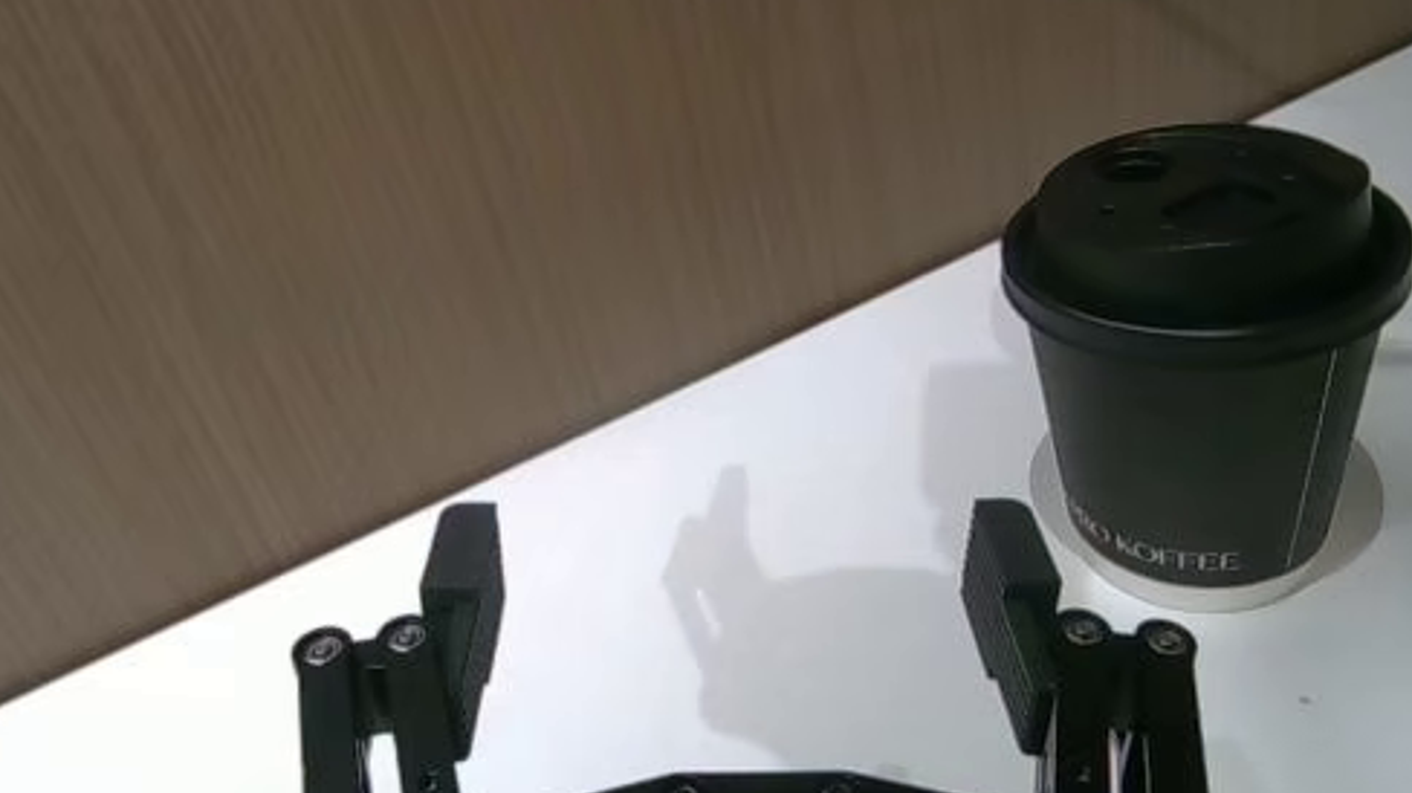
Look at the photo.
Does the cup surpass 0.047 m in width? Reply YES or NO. YES.
